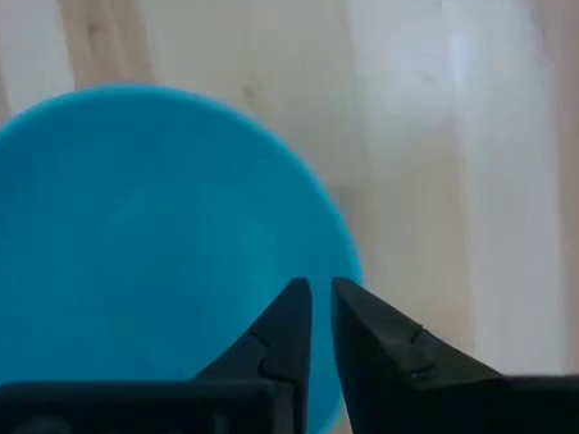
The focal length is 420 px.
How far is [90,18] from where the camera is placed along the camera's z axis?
7.55 inches

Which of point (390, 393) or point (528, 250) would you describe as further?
point (528, 250)

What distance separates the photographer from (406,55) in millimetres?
189

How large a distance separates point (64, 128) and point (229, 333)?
10.9 centimetres

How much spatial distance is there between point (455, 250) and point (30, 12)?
0.764 feet

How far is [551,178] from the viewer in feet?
0.641

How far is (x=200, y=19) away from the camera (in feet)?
0.623

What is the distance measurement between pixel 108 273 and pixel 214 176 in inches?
2.49

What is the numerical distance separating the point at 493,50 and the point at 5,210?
0.208 m

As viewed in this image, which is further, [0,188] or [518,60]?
[518,60]

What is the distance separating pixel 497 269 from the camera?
0.203m

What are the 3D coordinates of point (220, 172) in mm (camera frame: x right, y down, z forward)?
(-27, -18, 164)

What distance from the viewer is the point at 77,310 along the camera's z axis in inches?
6.57

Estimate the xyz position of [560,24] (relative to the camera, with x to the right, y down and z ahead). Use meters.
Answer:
(0.119, -0.085, 0.185)

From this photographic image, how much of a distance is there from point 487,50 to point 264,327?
0.175 metres

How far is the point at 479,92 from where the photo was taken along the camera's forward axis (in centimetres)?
19.1

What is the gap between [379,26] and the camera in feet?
0.616

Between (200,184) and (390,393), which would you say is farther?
(200,184)

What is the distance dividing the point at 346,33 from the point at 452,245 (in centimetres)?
11.1

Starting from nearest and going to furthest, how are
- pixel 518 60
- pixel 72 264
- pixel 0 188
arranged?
pixel 0 188, pixel 72 264, pixel 518 60

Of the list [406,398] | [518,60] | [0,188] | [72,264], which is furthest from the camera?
[518,60]

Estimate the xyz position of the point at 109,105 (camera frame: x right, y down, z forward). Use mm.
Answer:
(-58, -36, 131)

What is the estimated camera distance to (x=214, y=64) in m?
0.193
